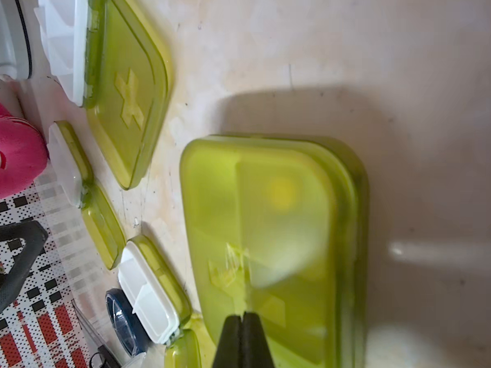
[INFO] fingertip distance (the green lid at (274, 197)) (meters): 0.05
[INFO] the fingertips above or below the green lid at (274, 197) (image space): below
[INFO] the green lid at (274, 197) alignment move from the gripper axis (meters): right by 0.01 and up by 0.05
